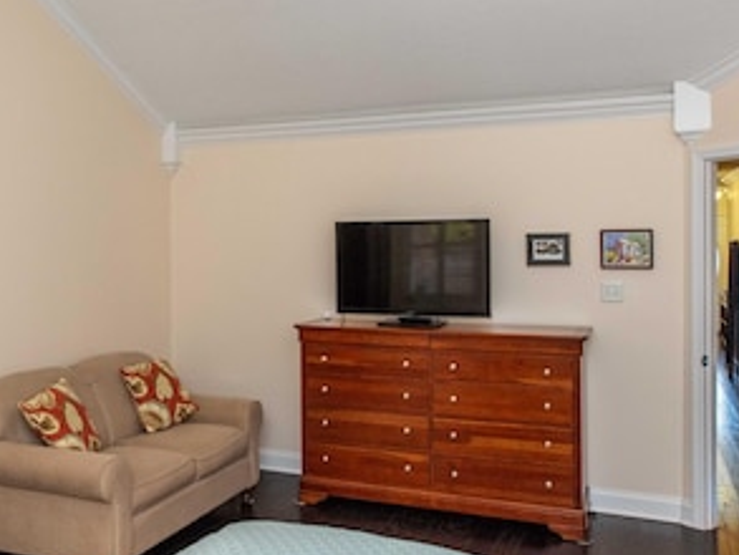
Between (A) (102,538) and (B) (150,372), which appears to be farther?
(B) (150,372)

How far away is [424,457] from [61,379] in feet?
6.77

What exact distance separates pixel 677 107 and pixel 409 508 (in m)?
2.72

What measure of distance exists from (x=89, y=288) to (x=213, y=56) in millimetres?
1596

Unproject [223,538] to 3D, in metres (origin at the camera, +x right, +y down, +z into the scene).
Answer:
(-0.44, 0.78, 2.31)

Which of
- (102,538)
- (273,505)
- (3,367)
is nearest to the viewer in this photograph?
(102,538)

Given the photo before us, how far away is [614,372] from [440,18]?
223 cm

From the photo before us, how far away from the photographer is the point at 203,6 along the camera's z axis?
4.14m

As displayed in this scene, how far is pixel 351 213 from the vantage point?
514 centimetres

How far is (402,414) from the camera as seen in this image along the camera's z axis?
4533mm

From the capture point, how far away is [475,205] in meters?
4.88

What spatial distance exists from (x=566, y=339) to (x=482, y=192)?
113cm

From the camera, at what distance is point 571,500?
4.22 meters

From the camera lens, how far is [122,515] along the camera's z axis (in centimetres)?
336

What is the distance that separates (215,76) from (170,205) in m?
1.17

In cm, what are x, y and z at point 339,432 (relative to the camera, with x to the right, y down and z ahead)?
(-20, 93, 466)

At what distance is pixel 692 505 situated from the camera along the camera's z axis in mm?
4431

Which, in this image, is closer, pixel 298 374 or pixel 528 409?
pixel 528 409

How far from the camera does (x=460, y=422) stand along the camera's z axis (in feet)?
14.5

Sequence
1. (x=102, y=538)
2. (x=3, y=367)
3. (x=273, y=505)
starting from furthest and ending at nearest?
(x=273, y=505) → (x=3, y=367) → (x=102, y=538)

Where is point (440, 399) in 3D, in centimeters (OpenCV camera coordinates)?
(38, 69, 444)

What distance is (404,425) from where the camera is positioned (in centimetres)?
453

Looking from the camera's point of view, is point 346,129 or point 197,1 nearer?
point 197,1
